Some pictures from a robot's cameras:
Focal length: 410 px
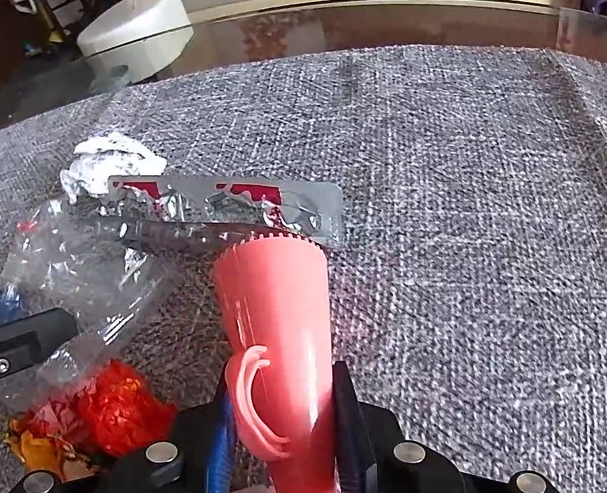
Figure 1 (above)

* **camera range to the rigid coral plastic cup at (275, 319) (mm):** 106
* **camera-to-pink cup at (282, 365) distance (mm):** 100
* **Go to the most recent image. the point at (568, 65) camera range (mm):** 200
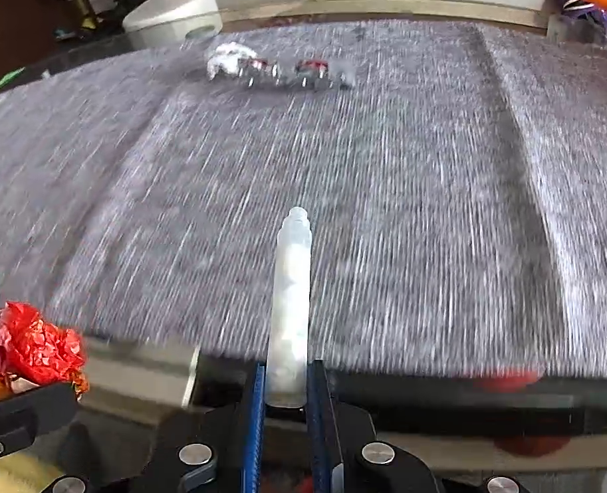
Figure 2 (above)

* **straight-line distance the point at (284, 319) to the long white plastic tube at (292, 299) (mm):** 8
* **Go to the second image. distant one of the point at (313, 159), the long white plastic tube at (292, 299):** point at (313, 159)
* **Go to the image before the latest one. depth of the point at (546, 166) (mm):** 161
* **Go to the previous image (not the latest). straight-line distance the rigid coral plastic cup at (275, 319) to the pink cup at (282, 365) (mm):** 13
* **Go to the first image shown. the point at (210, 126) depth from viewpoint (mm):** 222
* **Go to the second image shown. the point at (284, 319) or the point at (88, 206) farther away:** point at (88, 206)
